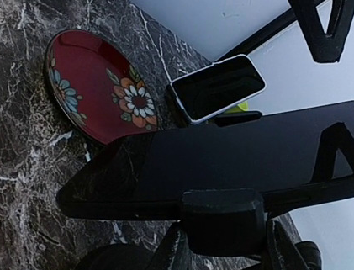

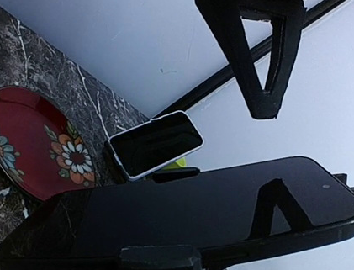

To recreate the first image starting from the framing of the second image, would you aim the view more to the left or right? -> left
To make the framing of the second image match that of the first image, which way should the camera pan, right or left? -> left
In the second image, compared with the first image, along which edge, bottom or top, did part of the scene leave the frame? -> bottom
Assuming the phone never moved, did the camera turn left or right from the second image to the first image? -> left
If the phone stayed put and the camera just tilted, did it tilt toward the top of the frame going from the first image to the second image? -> yes
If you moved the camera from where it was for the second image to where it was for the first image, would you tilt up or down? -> down
